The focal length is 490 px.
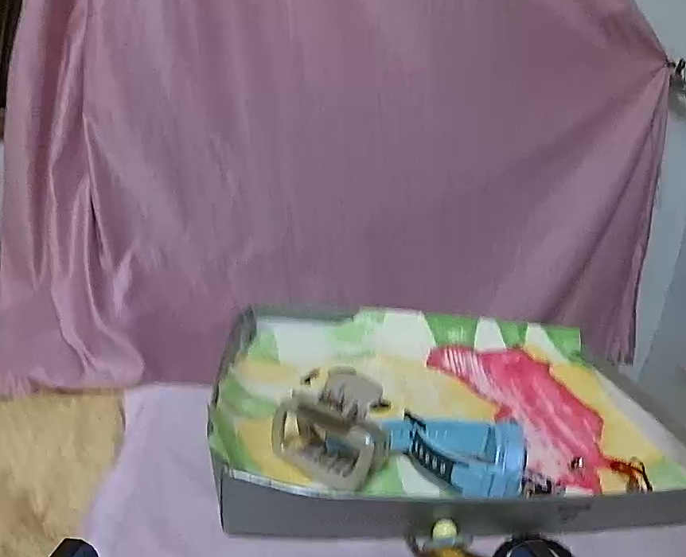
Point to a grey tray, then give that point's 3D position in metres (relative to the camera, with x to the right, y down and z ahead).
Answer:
(464, 516), at (0.059, 0.107, 0.203)

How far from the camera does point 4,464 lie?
0.53 metres

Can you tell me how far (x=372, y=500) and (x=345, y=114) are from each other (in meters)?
0.90

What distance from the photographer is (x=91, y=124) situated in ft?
2.73

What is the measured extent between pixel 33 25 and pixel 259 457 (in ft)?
3.35

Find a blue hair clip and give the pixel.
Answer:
[472,461]

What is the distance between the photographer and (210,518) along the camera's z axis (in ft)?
0.67

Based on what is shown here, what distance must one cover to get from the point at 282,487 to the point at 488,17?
1114 mm

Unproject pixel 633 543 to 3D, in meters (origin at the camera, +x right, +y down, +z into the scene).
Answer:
(0.177, 0.141, 0.221)

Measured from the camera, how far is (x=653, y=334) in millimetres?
1319

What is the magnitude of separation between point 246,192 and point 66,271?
37.3 centimetres

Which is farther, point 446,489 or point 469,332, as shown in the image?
point 469,332

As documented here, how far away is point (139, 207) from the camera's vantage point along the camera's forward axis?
0.87 metres

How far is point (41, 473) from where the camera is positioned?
0.53 m

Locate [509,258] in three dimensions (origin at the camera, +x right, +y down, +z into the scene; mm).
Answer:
(380, -60, 1086)

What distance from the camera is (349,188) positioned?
100.4cm

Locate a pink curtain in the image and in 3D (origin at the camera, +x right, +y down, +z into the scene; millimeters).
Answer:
[313, 114], at (-54, -338, 965)

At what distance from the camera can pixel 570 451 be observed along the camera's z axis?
0.31 metres

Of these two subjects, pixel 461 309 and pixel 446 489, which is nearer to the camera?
pixel 446 489

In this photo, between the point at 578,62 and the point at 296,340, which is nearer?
the point at 296,340
